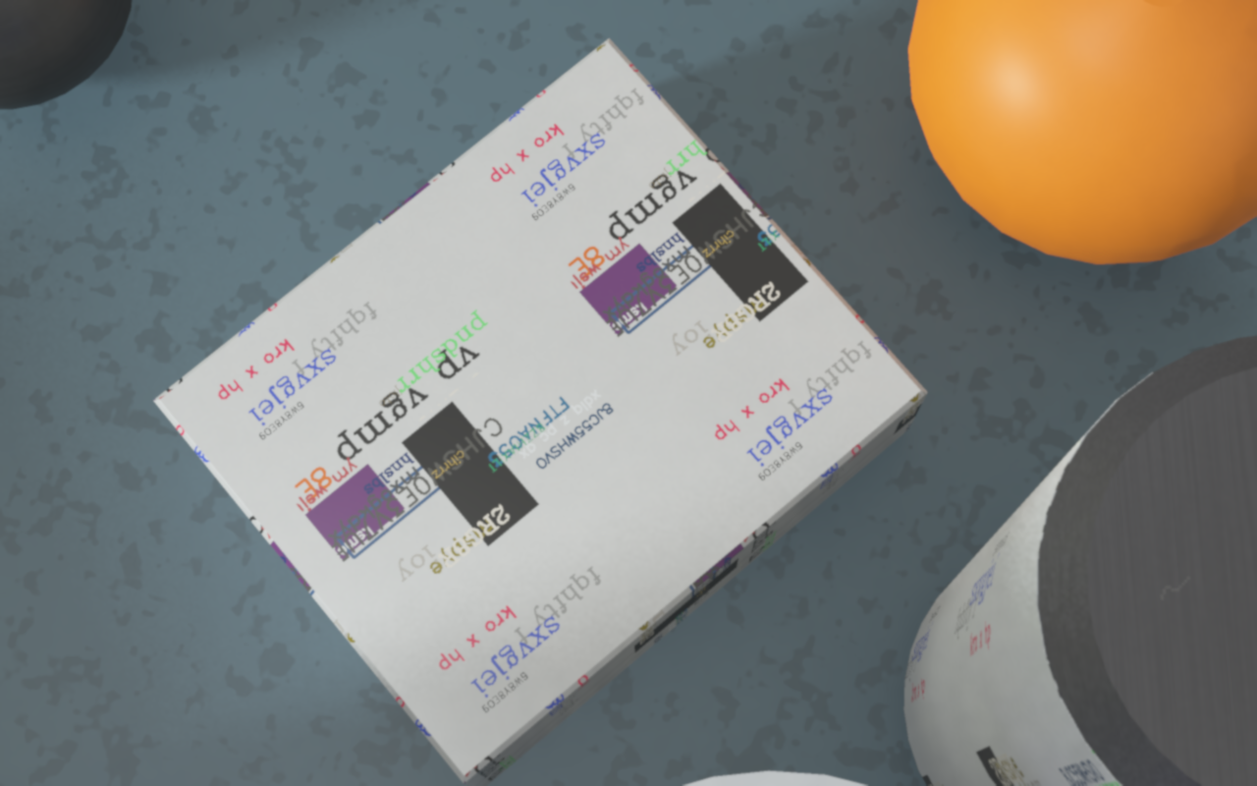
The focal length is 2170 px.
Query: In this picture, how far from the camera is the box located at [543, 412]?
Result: About 32 centimetres from the camera.
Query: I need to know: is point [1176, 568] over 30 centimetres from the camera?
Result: No
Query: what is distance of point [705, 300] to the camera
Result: About 33 centimetres.
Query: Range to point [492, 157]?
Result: Close to 33 centimetres.
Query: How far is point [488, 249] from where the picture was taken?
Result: Its depth is about 33 centimetres.
